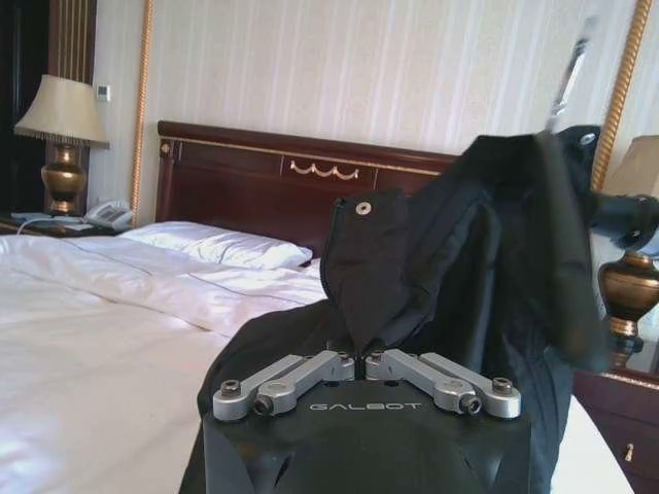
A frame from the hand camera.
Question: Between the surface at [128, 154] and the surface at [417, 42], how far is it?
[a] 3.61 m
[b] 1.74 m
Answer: [b] 1.74 m

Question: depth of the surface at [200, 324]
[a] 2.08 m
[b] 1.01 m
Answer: [b] 1.01 m

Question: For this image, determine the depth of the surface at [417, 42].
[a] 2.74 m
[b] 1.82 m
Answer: [b] 1.82 m

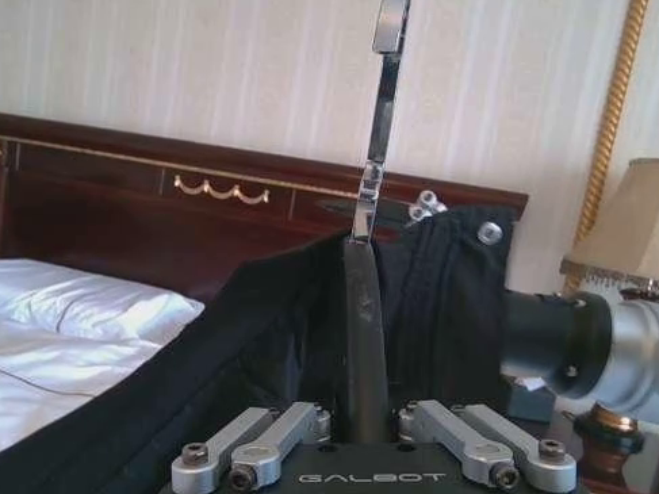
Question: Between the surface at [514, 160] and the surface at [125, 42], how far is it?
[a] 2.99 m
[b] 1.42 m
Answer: [b] 1.42 m

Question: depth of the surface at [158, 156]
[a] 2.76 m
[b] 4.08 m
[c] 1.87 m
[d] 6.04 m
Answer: [c] 1.87 m

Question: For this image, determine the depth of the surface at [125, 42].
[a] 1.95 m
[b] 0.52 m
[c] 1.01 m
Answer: [a] 1.95 m

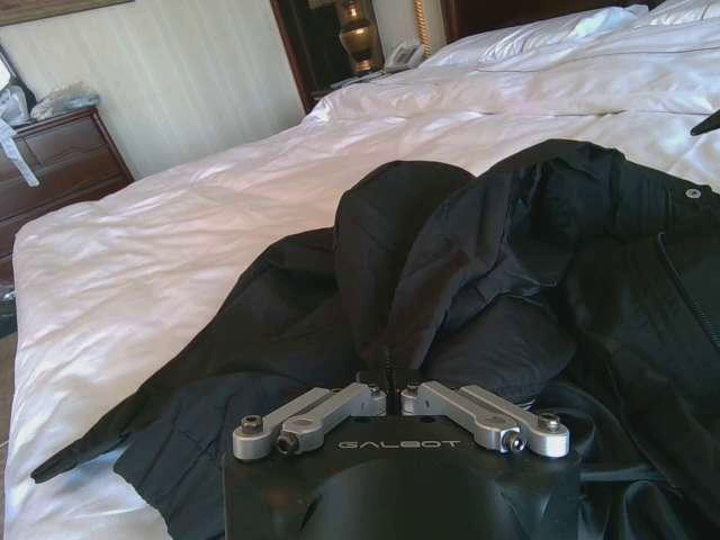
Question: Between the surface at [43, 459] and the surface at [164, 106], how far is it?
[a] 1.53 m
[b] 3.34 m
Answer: [b] 3.34 m

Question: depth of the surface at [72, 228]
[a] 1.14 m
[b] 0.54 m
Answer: [a] 1.14 m

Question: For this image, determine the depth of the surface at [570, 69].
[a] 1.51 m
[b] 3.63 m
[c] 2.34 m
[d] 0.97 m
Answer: [d] 0.97 m

